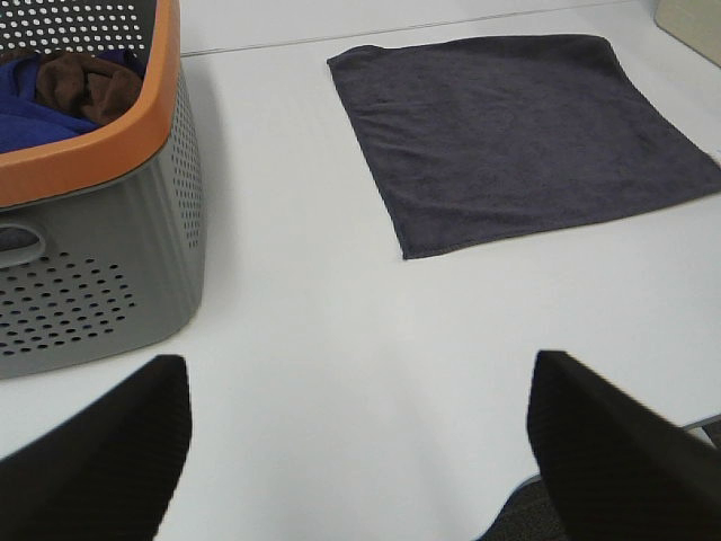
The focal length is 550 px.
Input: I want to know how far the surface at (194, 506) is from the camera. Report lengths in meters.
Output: 0.340 meters
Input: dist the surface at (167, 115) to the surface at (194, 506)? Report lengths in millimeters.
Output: 232 millimeters
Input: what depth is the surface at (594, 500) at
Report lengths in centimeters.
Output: 9.4 centimeters
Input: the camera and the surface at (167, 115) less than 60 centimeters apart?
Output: yes
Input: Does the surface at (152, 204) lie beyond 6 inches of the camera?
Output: yes
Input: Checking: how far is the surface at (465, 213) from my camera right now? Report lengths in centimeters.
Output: 51.2 centimeters
